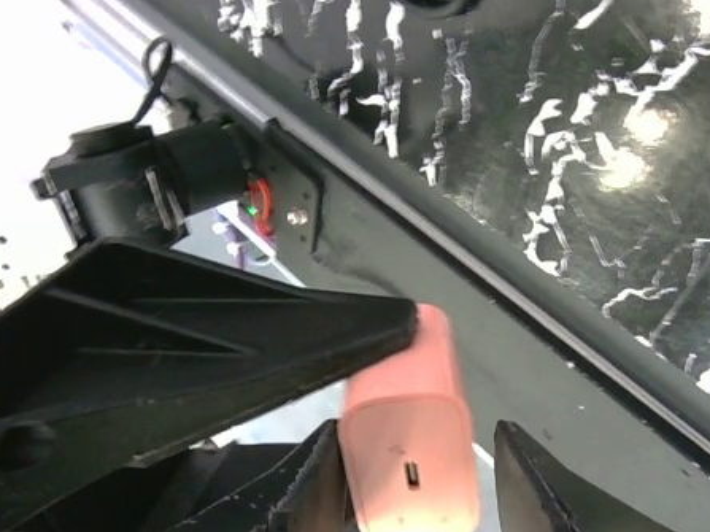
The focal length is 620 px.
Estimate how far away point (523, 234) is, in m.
0.34
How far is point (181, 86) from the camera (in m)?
0.51
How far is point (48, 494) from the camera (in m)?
0.11
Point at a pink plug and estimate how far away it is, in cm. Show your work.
Pixel: (410, 447)
Endpoints: (340, 445), (470, 417)
Size in the image = sqrt((470 - 340)^2 + (445 - 417)^2) = 133 px
Real size ≈ 2.7 cm
Distance from the camera = focal length * real size / size in the image = 620 * 2.7 / 133 = 12.6 cm
